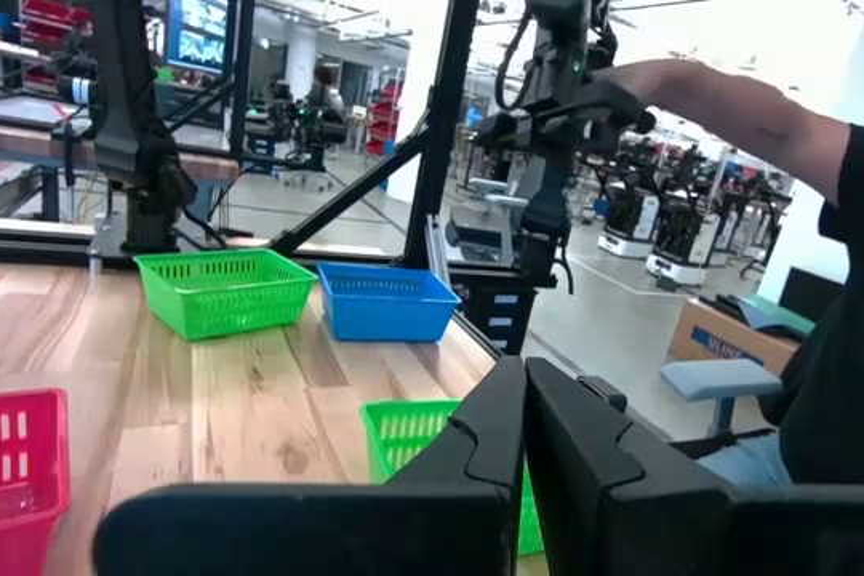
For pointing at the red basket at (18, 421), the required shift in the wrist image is down.
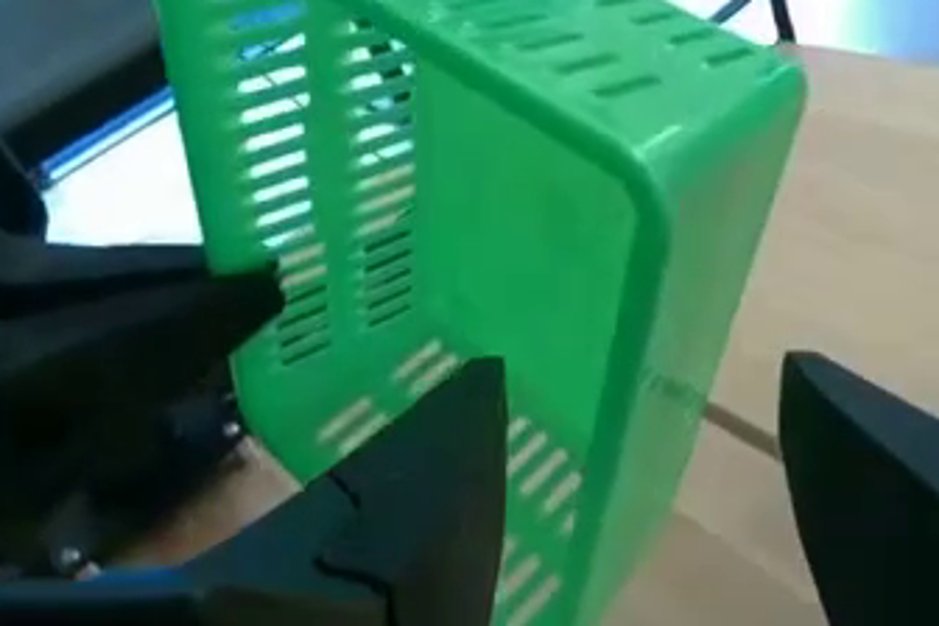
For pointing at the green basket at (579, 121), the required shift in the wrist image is up.
